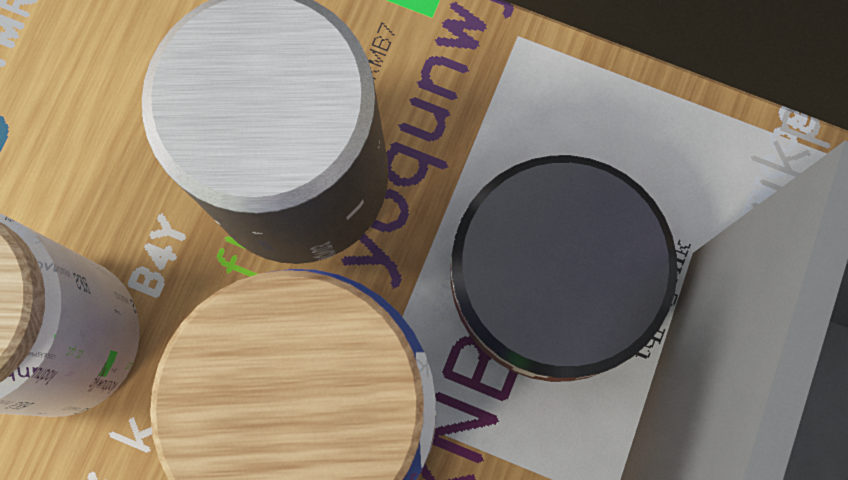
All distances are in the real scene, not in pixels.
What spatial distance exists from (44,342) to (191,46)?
0.103m

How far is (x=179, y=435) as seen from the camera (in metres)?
0.298

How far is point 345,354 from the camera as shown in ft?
0.990

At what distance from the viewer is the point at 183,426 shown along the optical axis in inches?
11.76

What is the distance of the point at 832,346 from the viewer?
0.438m

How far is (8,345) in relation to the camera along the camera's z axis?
0.325 m

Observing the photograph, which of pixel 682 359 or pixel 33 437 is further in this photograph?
pixel 33 437

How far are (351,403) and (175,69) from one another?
12.5 centimetres

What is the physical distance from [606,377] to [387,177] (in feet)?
0.388

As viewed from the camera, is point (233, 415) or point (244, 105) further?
point (244, 105)

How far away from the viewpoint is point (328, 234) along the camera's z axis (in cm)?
40.4

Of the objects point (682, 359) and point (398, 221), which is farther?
point (398, 221)

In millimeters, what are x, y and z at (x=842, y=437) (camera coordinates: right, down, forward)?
(163, 77, 431)

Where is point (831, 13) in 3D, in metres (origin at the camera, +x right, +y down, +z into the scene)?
(0.302, -0.168, 0.820)

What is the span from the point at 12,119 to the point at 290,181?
17.9 centimetres

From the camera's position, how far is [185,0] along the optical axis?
470mm

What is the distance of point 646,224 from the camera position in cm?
41.5
